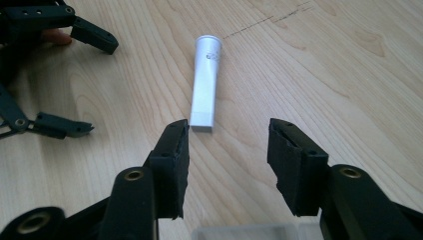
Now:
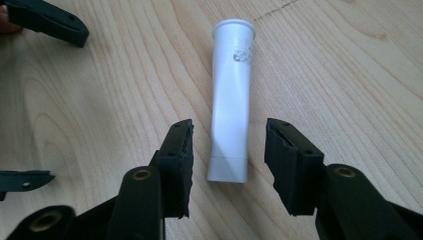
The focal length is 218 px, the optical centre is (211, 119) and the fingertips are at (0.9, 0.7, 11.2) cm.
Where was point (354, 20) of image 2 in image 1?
[286, 38]
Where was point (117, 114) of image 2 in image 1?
[132, 95]
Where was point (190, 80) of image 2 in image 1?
[180, 74]
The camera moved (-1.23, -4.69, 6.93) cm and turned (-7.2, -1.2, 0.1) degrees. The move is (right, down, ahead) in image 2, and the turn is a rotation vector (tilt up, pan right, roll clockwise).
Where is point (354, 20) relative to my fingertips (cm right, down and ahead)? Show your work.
In image 1: (286, 38)
Lens distortion: small
Without the rotation = (286, 38) rotated by (7.2, 1.2, -0.1) degrees = (295, 4)
Disparity in x = 295 - 354 = -59 px
Pixels from centre = 295 - 211 = 84 px
Depth = (focal length * move right - pixels from centre * move ahead) / disparity = (218 * (-1.23) - 84 * 6.93) / (-59) = (-268.14 - 582.12) / (-59) = -850.26 / (-59) = 14.4 cm
Right of the camera: about 9.6 cm
Down from the camera: about -6.6 cm
Offset = (right, down, depth) - fingertips = (9.6, -6.6, 14.4) - (0.9, 0.7, 11.2) = (8.7, -7.3, 3.2) cm
Between the fingers? no
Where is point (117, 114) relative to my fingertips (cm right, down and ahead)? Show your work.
In image 1: (132, 95)
Lens distortion: small
Without the rotation = (132, 95) rotated by (7.2, 1.2, -0.1) degrees = (135, 67)
Disparity in y = 67 - 114 = -47 px
Pixels from centre = 67 - 119 = -52 px
Depth = (focal length * move down - pixels from centre * move ahead) / disparity = (218 * (-4.69) - (-52) * 6.93) / (-47) = (-1022.42 - (-360.36)) / (-47) = -662.06 / (-47) = 14.1 cm
Right of the camera = (x - centre x) * depth / focal length = (117 - 211) * 14.1 / 218 = -6.1 cm
Down from the camera = (y - centre y) * depth / focal length = (114 - 119) * 14.1 / 218 = -0.3 cm
Offset = (right, down, depth) - fingertips = (-6.1, -0.3, 14.1) - (0.9, 0.7, 11.2) = (-7.0, -1.0, 2.9) cm
Between the fingers? no
